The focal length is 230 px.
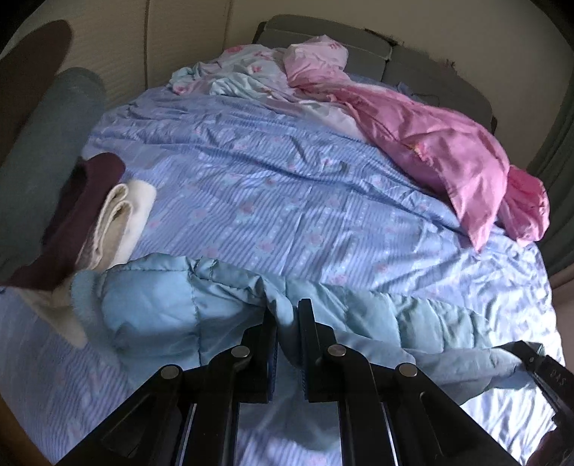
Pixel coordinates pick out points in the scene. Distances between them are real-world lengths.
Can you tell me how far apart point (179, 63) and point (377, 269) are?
185.8 cm

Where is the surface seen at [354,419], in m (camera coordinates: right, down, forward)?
(0.017, 0.046, 0.042)

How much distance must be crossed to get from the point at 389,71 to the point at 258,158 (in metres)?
1.426

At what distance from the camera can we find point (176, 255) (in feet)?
0.877

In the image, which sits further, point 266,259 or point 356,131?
point 356,131

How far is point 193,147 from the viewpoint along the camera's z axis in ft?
1.279

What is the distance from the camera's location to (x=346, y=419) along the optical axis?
43mm

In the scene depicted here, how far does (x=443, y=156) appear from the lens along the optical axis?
0.399 metres

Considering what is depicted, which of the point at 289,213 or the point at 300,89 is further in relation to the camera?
the point at 300,89

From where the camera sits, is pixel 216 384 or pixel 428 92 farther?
pixel 428 92

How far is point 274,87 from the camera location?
0.620 metres

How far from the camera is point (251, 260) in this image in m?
0.281

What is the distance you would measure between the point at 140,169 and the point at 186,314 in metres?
0.320

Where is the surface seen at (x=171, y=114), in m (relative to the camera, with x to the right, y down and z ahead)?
(-0.280, -0.293, 0.462)

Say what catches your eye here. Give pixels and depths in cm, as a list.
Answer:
- bed (290,203): 34.5 cm
- pants (170,293): 12.7 cm
- pink quilt (434,151): 40.8 cm

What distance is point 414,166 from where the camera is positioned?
0.432 metres

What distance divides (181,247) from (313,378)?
258 mm

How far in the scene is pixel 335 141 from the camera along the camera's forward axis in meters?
0.456
